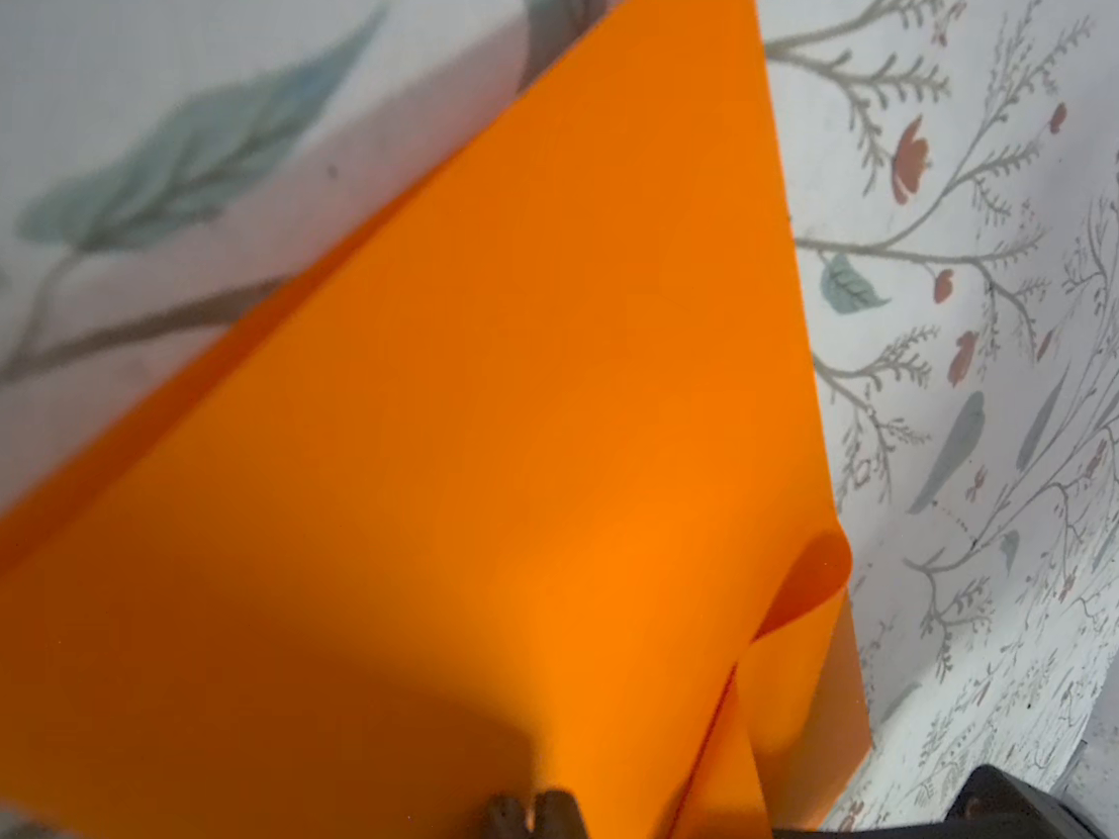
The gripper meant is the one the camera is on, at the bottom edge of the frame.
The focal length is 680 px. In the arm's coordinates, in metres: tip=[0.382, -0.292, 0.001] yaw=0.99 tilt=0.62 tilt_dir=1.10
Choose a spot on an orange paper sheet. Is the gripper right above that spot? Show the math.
Orange paper sheet: pixel (415, 572)
Where the gripper would land: (514, 812)
Error right in the picture ≈ -0.014 m
Error up in the picture ≈ 0.045 m
Picture right, in the arm's axes = (cos(yaw), sin(yaw)) = (cos(0.99), sin(0.99)) = (0.549, 0.836)
Picture up, in the arm's axes = (-sin(yaw), cos(yaw)) = (-0.836, 0.549)
Move = error right * picture right + error up * picture up = -0.014 * (0.549, 0.836) + 0.045 * (-0.836, 0.549) = (-0.045, 0.013) m
Goal = tip + move = (0.382, -0.292) + (-0.045, 0.013) = (0.337, -0.279) m
Length of the move = sqrt((-0.045)^2 + 0.013^2) = 0.047 m
Lined up (within 0.02 m)? 0.047 >= 0.02, so no
